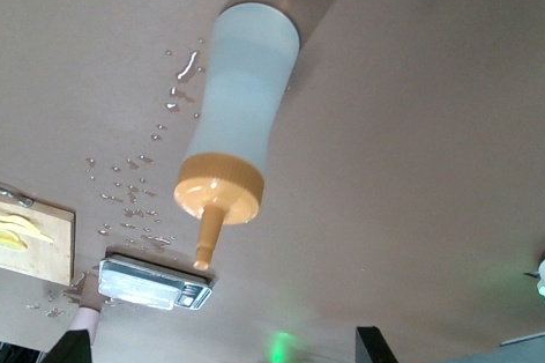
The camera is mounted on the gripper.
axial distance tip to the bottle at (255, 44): 16.9 cm
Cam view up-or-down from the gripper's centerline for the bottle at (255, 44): up
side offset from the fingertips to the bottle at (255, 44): right: 1.3 cm
